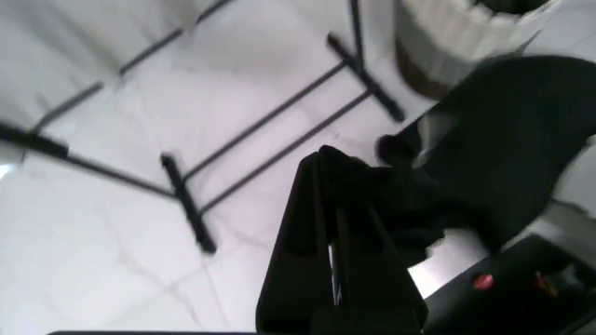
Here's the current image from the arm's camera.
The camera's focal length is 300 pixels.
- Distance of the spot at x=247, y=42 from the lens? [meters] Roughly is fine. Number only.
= 1.14
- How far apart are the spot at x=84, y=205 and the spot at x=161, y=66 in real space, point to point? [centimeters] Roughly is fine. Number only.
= 61
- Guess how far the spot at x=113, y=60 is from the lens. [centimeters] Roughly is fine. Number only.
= 119
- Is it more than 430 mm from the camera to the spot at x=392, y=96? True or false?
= True
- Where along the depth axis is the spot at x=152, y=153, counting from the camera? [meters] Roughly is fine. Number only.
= 1.10
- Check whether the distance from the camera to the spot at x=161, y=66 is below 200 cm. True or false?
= True
